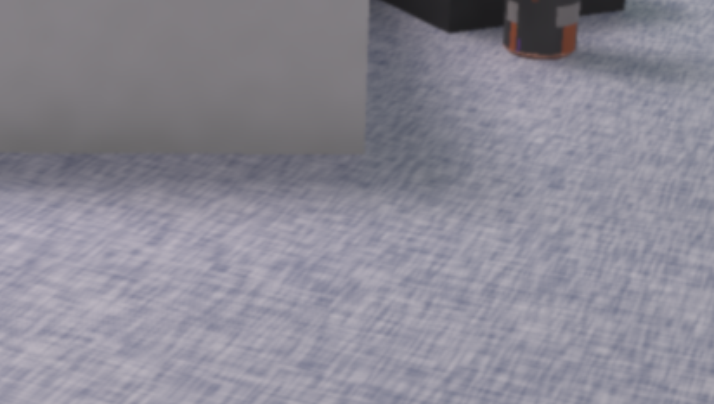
How far does the spot at [200, 319] lie from the point of view of this shot in metres? Around 0.674m
How far does the spot at [569, 42] lie from the point of view of this shot in metres? Around 1.059m
How far does the spot at [557, 184] lie from the point of view of this shot in metres? Around 0.841m
How far does the spot at [118, 96] lie from the point of view of this shot in metres? Around 0.852m
